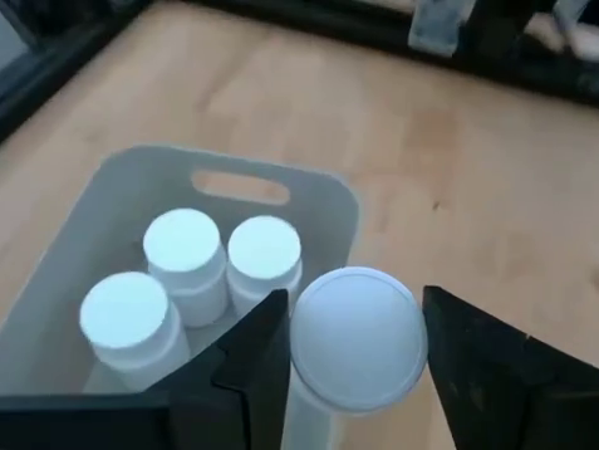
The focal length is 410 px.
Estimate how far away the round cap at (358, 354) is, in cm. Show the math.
True size ≈ 3.4 cm
Edges: (358, 268), (358, 411)
Size in pixels = 411 - 268 = 143 px
Distance from the camera = focal length * true size / size in pixels = 410 * 3.4 / 143 = 9.7 cm
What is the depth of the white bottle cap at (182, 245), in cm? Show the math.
True size ≈ 4.2 cm
Edges: (173, 209), (193, 287)
Size in pixels = sqrt((193 - 173)^2 + (287 - 209)^2) = 81 px
Distance from the camera = focal length * true size / size in pixels = 410 * 4.2 / 81 = 21.3 cm
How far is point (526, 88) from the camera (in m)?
0.433
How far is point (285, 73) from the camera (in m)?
0.413
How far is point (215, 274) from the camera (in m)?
0.208
